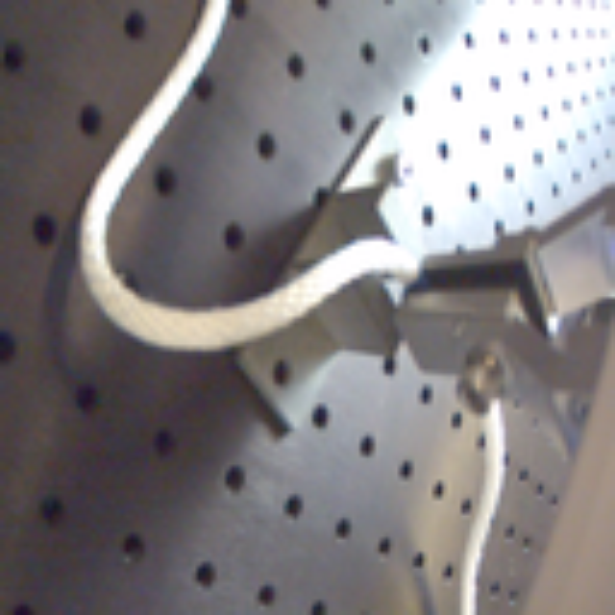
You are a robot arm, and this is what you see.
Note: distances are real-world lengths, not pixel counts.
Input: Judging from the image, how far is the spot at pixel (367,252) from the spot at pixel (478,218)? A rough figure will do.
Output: 5 inches
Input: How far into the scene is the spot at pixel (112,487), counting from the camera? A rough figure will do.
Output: 5 inches
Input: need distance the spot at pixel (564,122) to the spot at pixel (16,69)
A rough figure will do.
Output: 12 inches
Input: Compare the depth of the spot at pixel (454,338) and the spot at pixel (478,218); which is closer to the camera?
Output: The spot at pixel (454,338)
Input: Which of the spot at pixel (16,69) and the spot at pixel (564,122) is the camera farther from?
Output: The spot at pixel (564,122)
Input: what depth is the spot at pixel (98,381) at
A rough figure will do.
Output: 5 inches
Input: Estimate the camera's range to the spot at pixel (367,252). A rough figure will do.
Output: 5 inches
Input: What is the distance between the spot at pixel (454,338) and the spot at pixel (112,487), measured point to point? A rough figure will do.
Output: 4 inches
